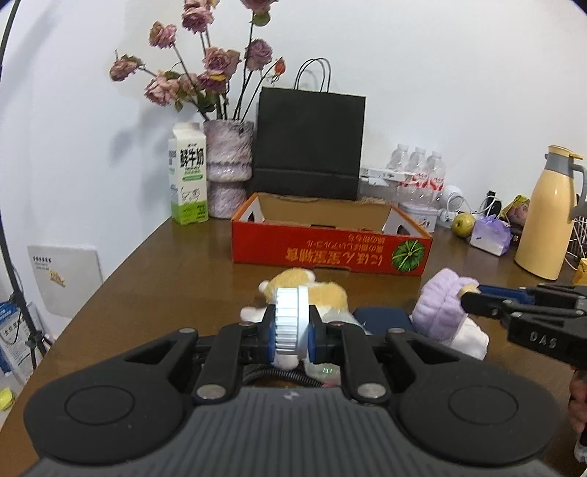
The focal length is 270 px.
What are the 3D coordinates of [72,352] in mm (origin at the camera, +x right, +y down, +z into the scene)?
(-235, 116, 204)

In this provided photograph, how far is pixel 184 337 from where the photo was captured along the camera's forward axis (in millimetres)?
85

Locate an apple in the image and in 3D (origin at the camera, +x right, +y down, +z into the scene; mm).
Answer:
(463, 225), at (467, -52, 639)

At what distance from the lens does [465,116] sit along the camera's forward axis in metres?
0.691

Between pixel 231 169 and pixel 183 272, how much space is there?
30.2cm

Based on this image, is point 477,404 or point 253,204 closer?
point 477,404

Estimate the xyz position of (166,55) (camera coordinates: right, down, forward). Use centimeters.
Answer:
(-35.7, -53.5, 58.1)

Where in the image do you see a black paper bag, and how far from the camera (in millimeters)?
[308, 143], 609 millimeters

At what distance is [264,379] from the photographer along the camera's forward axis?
0.695 ft

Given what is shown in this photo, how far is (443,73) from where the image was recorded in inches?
25.10

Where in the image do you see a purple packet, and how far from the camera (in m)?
(490,235), 0.561 m

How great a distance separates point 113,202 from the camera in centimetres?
72.3

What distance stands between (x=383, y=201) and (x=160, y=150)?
0.632 meters

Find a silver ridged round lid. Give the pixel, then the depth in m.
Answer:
(292,321), 0.120 m

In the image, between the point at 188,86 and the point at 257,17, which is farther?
the point at 188,86

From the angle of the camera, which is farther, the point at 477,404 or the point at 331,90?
the point at 331,90

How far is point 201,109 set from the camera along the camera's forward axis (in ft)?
1.798

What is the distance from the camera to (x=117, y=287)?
334 millimetres

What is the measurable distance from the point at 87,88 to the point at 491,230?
48.63 inches

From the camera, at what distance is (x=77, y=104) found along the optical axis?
58.7 cm

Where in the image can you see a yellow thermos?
(547, 213)

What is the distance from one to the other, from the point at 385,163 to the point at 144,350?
2.596ft

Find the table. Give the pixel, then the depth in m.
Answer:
(165,264), 0.414 m
